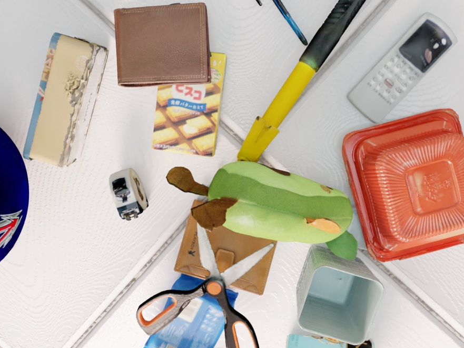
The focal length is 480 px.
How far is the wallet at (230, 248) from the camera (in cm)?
68.1
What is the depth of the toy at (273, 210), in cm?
58.7
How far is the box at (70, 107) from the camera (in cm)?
64.5
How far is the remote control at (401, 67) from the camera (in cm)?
63.4
